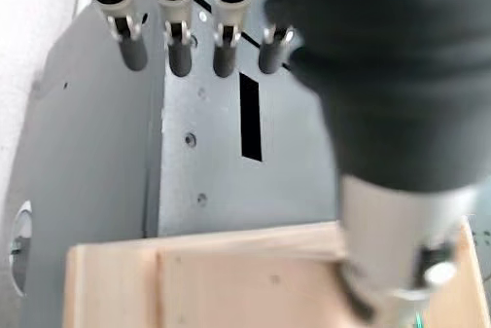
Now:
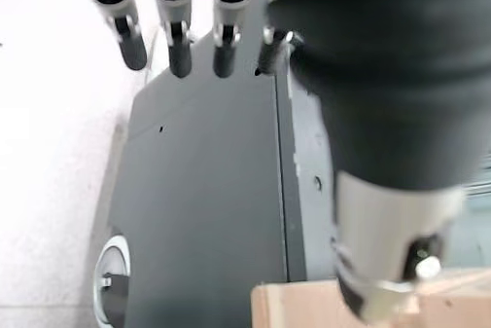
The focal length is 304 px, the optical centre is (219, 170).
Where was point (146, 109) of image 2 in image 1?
[56, 62]
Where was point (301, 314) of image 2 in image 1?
[96, 271]
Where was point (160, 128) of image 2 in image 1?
[65, 85]
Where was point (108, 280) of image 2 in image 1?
[17, 244]
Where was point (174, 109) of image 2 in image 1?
[78, 62]
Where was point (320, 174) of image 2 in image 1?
[196, 131]
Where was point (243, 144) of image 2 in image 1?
[125, 100]
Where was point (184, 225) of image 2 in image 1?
[74, 186]
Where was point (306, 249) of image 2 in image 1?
[161, 207]
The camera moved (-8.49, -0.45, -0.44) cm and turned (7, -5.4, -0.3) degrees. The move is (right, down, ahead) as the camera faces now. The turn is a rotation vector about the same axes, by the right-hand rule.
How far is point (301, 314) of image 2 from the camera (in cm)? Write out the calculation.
In image 1: (96, 271)
Lens distortion: small
With the camera's turn undone = (96, 271) rotated by (-7, 5.4, 0.3) degrees = (123, 309)
Parallax in x = 123 - 301 = -178 px
Pixels from centre = 123 - 219 = -96 px
Depth = (focal length · move right - pixels from centre · move ahead) / parallax = (304 · (-8.49) - (-96) · (-0.44)) / (-178) = (-2580.96 - 42.24) / (-178) = -2623.2 / (-178) = 14.7 cm
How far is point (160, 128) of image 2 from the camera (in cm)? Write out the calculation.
In image 1: (65, 85)
Lens distortion: small
With the camera's turn undone = (65, 85) rotated by (-7, 5.4, 0.3) degrees = (103, 126)
Parallax in x = 103 - 160 = -57 px
Pixels from centre = 103 - 219 = -116 px
Depth = (focal length · move right - pixels from centre · move ahead) / parallax = (304 · (-8.49) - (-116) · (-0.44)) / (-57) = (-2580.96 - 51.04) / (-57) = -2632 / (-57) = 46.2 cm
